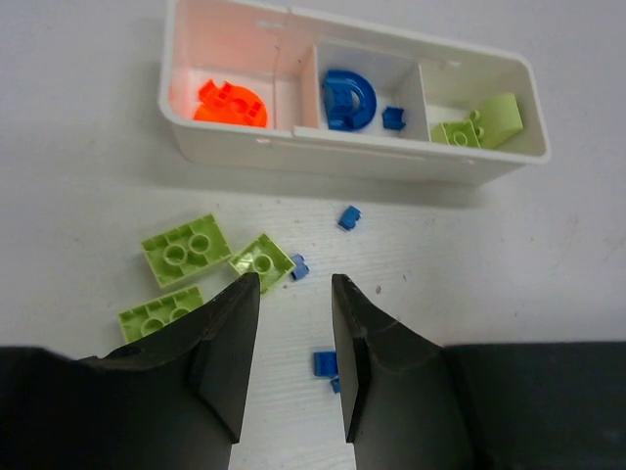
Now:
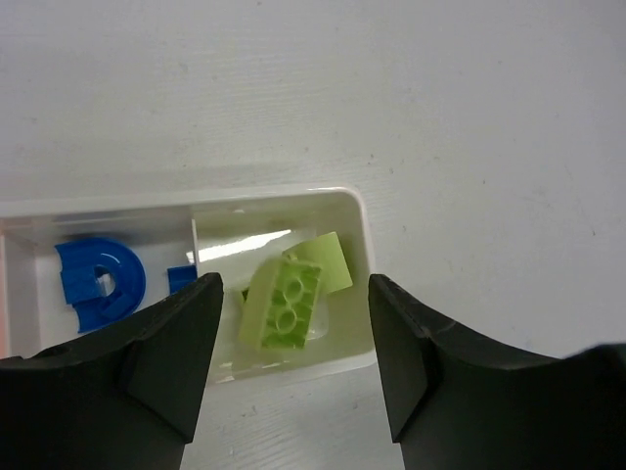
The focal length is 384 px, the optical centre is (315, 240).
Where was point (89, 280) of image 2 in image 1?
[347, 92]
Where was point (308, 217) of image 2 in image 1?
[477, 96]
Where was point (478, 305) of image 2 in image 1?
[586, 199]
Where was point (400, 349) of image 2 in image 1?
on the gripper
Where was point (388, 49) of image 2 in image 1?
[517, 17]
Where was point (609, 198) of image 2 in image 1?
out of view
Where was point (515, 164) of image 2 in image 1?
[609, 111]
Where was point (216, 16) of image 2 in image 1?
out of view
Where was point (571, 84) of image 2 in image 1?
out of view
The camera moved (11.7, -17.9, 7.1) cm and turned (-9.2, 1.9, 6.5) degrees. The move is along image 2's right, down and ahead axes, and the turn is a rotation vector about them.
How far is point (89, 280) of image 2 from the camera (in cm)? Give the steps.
In image 1: (347, 92)
Lens distortion: small
With the camera's turn undone = (347, 92) rotated by (9.2, -1.9, -6.5) degrees = (314, 14)
Parallax in y = 14 - 280 = -266 px
Pixels from centre = 14 - 240 = -226 px
Depth = (focal length * move down - pixels from centre * move ahead) / parallax = (384 * (-17.9) - (-226) * 7.1) / (-266) = (-6873.6 - (-1604.6)) / (-266) = -5269 / (-266) = 19.8 cm
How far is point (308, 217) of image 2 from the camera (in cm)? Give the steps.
In image 1: (477, 96)
Lens distortion: small
With the camera's turn undone = (477, 96) rotated by (9.2, -1.9, -6.5) degrees = (453, 5)
Parallax in y = 5 - 217 = -212 px
Pixels from centre = 5 - 240 = -235 px
Depth = (focal length * move down - pixels from centre * move ahead) / parallax = (384 * (-17.9) - (-235) * 7.1) / (-212) = (-6873.6 - (-1668.5)) / (-212) = -5205.1 / (-212) = 24.6 cm
